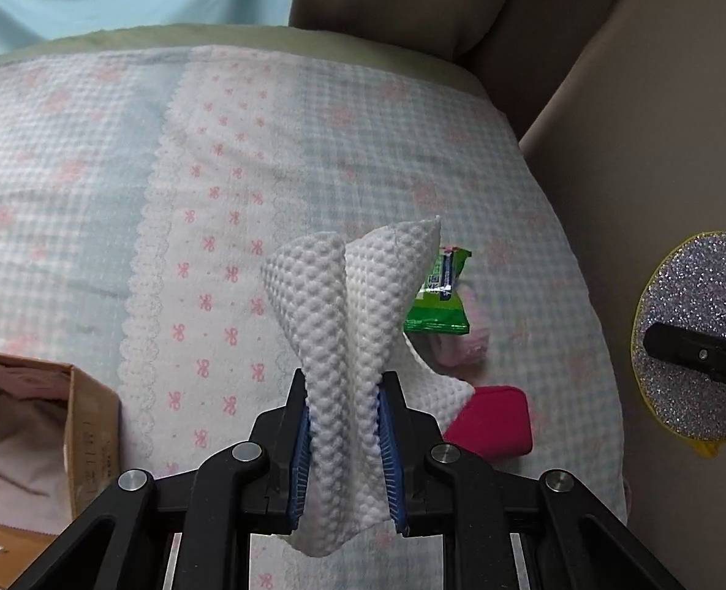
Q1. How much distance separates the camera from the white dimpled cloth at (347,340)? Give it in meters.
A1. 0.113 meters

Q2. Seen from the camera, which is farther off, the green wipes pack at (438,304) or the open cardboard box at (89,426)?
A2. the green wipes pack

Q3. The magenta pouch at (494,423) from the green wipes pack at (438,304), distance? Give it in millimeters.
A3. 117 millimeters

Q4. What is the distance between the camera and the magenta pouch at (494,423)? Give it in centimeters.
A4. 30.3 centimeters

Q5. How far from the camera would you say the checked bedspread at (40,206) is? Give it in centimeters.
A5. 30.1 centimeters

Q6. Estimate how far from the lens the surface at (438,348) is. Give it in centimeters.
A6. 34.2 centimeters

